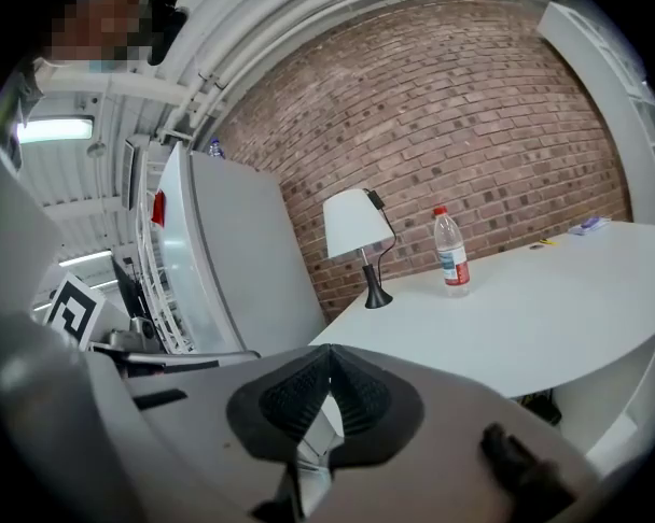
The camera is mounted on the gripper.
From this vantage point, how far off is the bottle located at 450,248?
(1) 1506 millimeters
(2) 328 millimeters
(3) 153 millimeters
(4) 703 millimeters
2
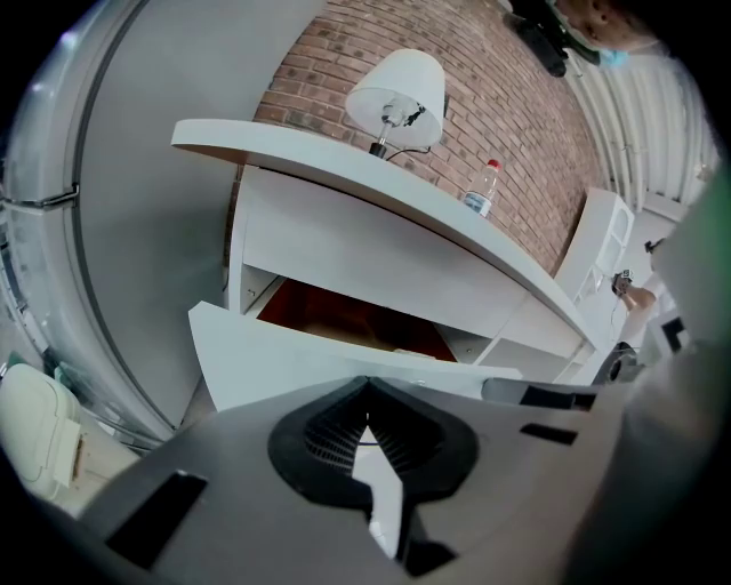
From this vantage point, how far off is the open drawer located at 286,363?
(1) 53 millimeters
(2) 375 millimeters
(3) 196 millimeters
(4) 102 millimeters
4
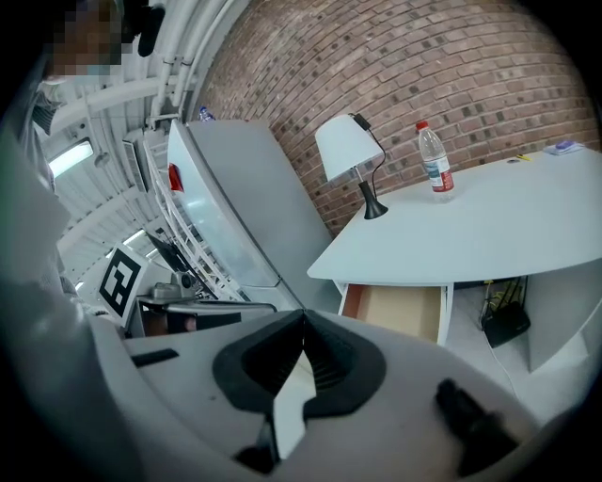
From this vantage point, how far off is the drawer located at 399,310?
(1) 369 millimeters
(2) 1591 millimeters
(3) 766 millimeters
1
